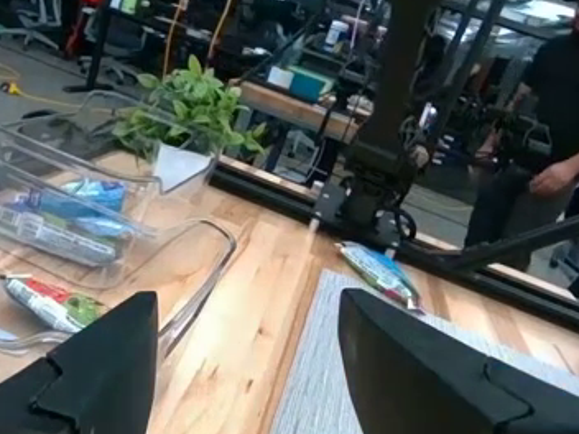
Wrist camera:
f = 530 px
Point x=142, y=56 sits 4267 mm from the camera.
Point x=474, y=433 lies at roughly 65 mm from the camera.
From the lens, point x=181, y=217 is about 611 mm away.
The camera sees point x=314, y=61 at a depth of 2297 mm.
Of point x=58, y=385 and point x=112, y=74, the one with the larger depth is point x=112, y=74.
